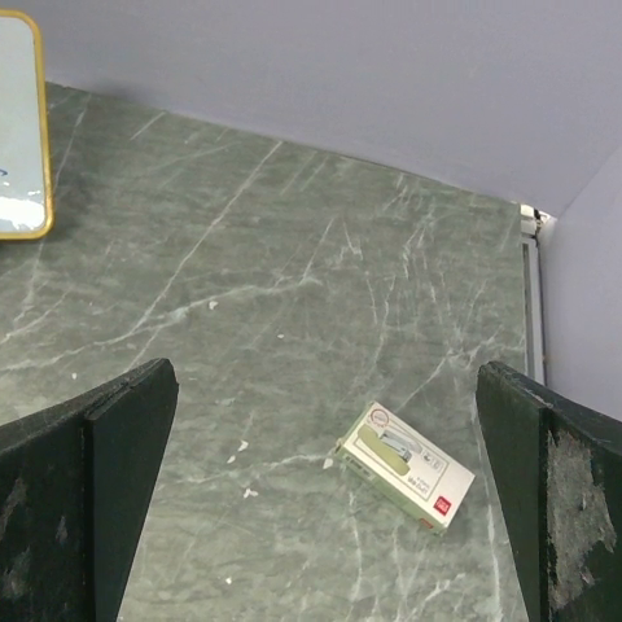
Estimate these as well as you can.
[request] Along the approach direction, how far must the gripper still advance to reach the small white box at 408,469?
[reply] 8.8 cm from the fingertips.
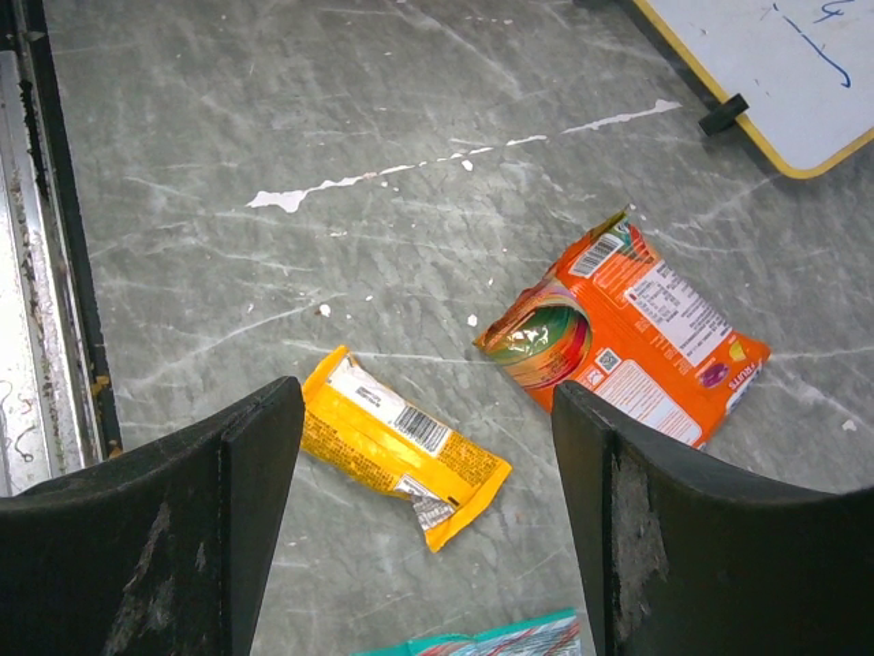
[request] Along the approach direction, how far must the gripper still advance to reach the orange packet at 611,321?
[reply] 12.5 cm from the fingertips.
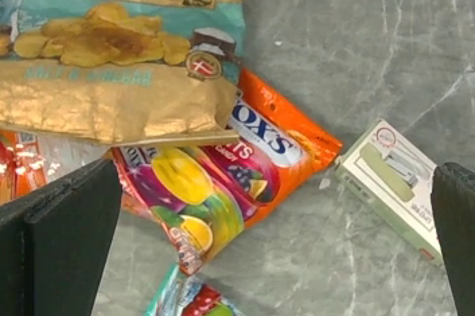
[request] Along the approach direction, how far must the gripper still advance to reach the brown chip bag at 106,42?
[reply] 22.1 cm from the fingertips.
